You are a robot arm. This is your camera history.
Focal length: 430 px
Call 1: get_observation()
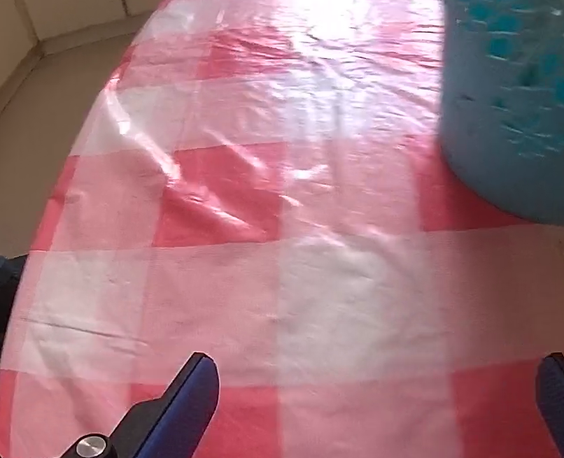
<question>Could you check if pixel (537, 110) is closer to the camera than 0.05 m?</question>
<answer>No.</answer>
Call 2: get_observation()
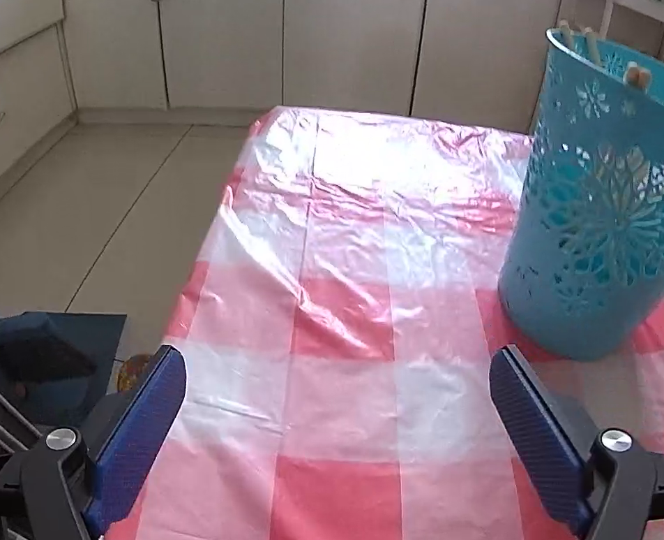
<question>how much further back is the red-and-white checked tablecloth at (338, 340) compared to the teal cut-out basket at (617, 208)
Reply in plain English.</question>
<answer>The depth gap between the teal cut-out basket at (617, 208) and the farther red-and-white checked tablecloth at (338, 340) is 0.075 m.</answer>
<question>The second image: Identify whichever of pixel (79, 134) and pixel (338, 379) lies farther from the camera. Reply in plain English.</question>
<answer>Comparing pixel (79, 134) with pixel (338, 379), the object at greater depth is pixel (79, 134).</answer>
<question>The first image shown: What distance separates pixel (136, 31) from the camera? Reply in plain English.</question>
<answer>From the lens, pixel (136, 31) is about 1.176 m away.</answer>
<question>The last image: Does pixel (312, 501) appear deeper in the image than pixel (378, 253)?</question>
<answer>No.</answer>
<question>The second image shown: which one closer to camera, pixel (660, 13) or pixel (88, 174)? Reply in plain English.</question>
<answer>Of pixel (88, 174) and pixel (660, 13), the one nearer the lens is pixel (660, 13).</answer>
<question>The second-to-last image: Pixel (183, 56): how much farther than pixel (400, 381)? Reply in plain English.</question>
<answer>Relative to pixel (400, 381), pixel (183, 56) is further back by 0.125 m.</answer>
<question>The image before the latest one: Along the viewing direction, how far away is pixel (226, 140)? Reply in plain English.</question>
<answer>Looking through the camera, pixel (226, 140) is about 0.204 m away.</answer>
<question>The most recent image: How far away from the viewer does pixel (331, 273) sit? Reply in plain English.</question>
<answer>The range from the camera to pixel (331, 273) is 0.262 m.</answer>
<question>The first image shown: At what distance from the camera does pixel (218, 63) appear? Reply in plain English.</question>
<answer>Pixel (218, 63) sits 0.244 m from the camera.</answer>
